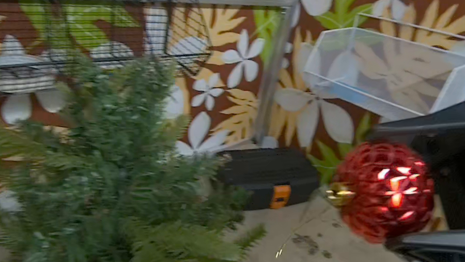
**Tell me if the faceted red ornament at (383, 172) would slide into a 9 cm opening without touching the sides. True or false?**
True

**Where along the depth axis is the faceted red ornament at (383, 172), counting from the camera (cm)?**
~18.2 cm

